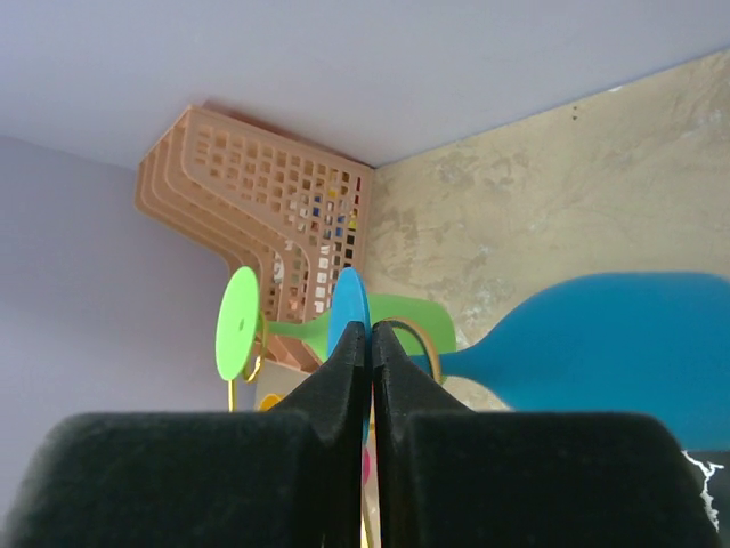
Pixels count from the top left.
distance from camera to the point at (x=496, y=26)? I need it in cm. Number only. 35.2
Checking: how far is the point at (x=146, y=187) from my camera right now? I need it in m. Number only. 0.709
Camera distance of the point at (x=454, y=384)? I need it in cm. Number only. 50.6
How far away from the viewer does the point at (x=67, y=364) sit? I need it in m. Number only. 0.759
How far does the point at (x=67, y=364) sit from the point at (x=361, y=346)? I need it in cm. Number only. 83.7
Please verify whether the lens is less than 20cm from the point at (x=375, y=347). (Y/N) Y
